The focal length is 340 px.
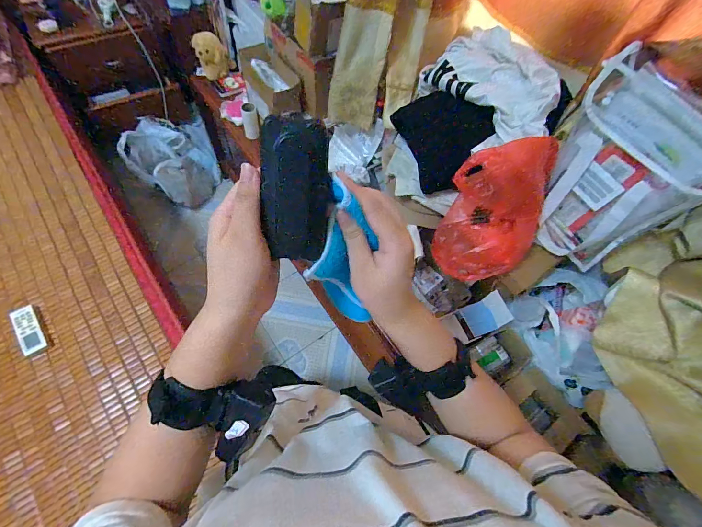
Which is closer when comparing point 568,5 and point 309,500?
point 309,500

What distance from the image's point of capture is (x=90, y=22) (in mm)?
1372

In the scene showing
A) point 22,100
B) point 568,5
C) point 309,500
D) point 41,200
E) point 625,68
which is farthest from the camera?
point 22,100

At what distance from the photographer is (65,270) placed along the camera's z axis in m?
0.892

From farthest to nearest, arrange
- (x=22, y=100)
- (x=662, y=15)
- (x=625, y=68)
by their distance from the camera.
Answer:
(x=22, y=100)
(x=625, y=68)
(x=662, y=15)

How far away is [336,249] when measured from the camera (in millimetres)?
283

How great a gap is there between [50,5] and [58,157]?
78.0 centimetres

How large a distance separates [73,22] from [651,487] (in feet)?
7.321

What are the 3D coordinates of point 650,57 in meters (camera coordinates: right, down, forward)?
(0.475, -0.327, 0.532)

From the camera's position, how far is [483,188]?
24.50 inches

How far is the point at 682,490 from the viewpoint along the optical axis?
0.520 metres

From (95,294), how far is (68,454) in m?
0.363

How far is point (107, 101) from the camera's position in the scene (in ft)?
4.915

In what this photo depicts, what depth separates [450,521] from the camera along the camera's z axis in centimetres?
21.0

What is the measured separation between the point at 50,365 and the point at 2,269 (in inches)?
12.73

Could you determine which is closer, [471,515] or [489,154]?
[471,515]

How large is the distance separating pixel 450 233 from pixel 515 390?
355 millimetres

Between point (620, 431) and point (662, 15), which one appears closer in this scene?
point (662, 15)

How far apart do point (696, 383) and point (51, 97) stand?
6.169ft

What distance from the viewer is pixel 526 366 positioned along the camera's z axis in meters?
0.692

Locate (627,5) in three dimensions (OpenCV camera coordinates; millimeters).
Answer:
(448, -417, 544)

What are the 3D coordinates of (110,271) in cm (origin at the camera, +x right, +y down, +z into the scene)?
(-64.1, 2.2, 89.4)

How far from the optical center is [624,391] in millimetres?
608
